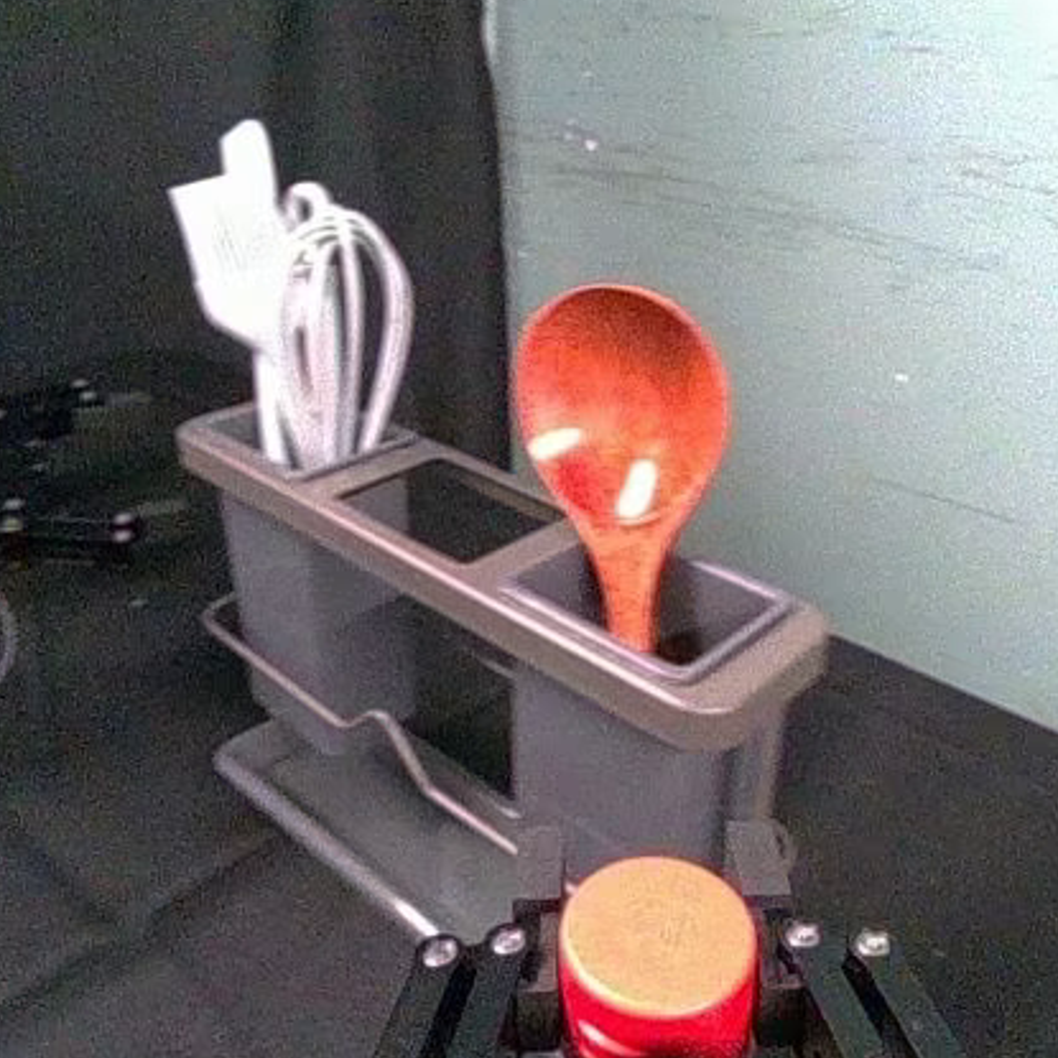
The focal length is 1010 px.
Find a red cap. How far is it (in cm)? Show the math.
Pixel: (661, 959)
Edge pixels: (559, 962), (760, 962)
Apparent size = 760 - 559 = 201 px
Physical size ≈ 2.6 cm
Depth = focal length * physical size / apparent size = 1010 * 2.6 / 201 = 13.1 cm
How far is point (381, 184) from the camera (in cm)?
93.9
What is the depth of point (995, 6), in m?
0.654
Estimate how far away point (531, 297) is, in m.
1.014
